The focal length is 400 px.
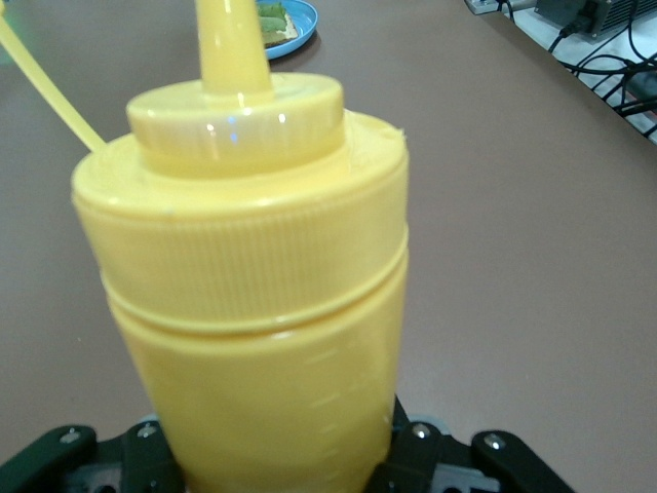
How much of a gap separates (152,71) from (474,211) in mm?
552

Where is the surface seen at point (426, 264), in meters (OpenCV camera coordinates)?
(0.088, 0.015, 0.365)

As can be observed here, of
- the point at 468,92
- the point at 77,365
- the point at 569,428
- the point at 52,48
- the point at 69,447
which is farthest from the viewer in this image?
the point at 52,48

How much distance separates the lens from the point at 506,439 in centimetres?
10.7

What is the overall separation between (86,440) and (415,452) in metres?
0.086

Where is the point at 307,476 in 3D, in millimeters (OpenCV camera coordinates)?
(-5, 47, 82)

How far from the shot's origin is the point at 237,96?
0.207 feet

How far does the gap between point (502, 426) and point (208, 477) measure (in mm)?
252

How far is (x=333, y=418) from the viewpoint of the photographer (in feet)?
0.244

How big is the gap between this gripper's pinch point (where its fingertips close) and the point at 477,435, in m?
0.077

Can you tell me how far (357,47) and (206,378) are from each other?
2.148 ft

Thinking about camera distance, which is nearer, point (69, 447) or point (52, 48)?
point (69, 447)

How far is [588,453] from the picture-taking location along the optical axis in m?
0.262

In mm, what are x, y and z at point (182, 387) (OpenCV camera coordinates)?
(-25, 23, 66)

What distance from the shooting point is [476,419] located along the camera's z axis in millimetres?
281

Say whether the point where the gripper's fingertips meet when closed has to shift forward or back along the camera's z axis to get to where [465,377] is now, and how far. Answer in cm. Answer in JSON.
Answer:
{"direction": "forward", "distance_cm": 13.6}

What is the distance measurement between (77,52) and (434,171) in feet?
2.220

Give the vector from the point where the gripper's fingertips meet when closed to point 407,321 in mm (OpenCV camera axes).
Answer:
(74, 2, 169)

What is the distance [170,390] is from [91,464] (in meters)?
0.054

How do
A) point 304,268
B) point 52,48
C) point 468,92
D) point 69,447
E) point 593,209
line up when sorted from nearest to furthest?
point 304,268
point 69,447
point 593,209
point 468,92
point 52,48

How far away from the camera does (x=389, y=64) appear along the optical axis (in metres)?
0.584

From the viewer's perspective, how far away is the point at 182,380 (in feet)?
0.213

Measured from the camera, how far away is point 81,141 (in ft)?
1.760

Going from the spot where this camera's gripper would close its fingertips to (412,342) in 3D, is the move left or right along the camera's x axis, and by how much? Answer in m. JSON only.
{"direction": "right", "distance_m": 0.076}

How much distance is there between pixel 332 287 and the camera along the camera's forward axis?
64mm

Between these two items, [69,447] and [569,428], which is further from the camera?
[569,428]
